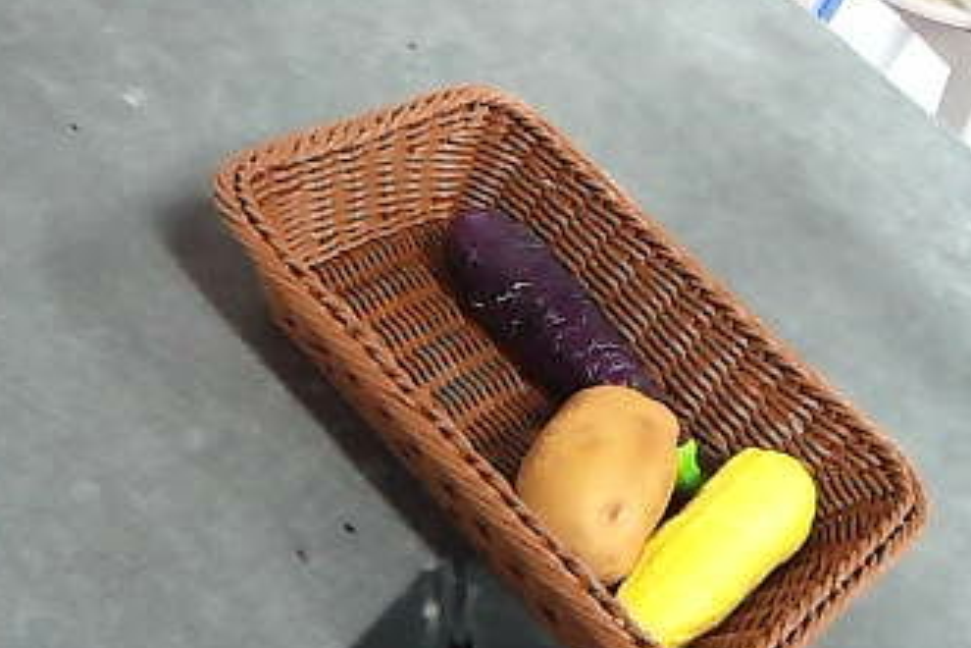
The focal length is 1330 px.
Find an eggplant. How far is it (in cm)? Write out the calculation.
Location: (510, 281)
Edge pixels: (509, 352), (584, 286)
Size in pixels = √((584 - 509)² + (352 - 286)²) = 100 px
Real size ≈ 4.6 cm
Depth = focal length · real size / size in pixels = 1330 · 4.6 / 100 = 61.2 cm
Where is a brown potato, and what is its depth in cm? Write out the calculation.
Location: (595, 472)
Edge pixels: (536, 438), (664, 510)
Size in pixels = √((664 - 536)² + (510 - 438)²) = 147 px
Real size ≈ 5.6 cm
Depth = focal length · real size / size in pixels = 1330 · 5.6 / 147 = 50.7 cm
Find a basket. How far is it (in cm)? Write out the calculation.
Location: (342, 207)
Edge pixels: (314, 130), (816, 632)
Size in pixels = √((816 - 314)² + (632 - 130)²) = 710 px
Real size ≈ 28.7 cm
Depth = focal length · real size / size in pixels = 1330 · 28.7 / 710 = 53.8 cm
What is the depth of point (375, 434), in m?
0.555
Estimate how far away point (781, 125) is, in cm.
87.0
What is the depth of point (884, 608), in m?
0.603
